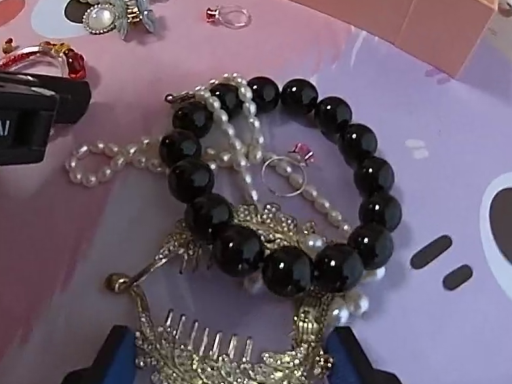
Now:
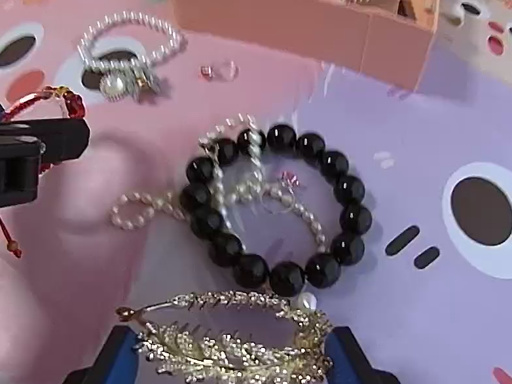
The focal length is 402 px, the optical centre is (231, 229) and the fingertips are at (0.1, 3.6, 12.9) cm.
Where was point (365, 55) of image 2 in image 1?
[406, 25]
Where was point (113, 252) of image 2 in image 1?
[63, 213]
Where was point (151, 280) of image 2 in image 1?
[106, 255]
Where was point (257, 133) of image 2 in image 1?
[269, 88]
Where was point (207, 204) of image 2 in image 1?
[195, 157]
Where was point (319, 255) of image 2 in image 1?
[337, 246]
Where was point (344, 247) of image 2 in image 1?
[368, 244]
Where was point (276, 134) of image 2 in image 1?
[294, 89]
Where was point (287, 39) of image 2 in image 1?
out of view
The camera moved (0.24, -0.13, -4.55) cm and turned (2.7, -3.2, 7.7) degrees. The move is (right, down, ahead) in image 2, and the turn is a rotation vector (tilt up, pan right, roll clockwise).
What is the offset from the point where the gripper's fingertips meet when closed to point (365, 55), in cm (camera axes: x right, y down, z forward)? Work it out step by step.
Match in image 1: (406, 25)
Lens distortion: too large to triangulate
Depth ≈ 20.9 cm
Right of the camera ≈ 7.8 cm
Down from the camera ≈ -10.1 cm
From the fingertips = (right, down, depth) − fingertips = (7.8, -10.1, 20.9) − (0.1, 3.6, 12.9) = (7.7, -13.7, 8.0) cm
Would the fingertips close on that exact spot? no
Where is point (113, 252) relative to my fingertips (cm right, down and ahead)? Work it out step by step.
Match in image 1: (63, 213)
Lens distortion: too large to triangulate
Depth ≈ 19.2 cm
Right of the camera ≈ -5.8 cm
Down from the camera ≈ 1.1 cm
From the fingertips = (right, down, depth) − fingertips = (-5.8, 1.1, 19.2) − (0.1, 3.6, 12.9) = (-5.9, -2.5, 6.3) cm
Would the fingertips close on that exact spot? no
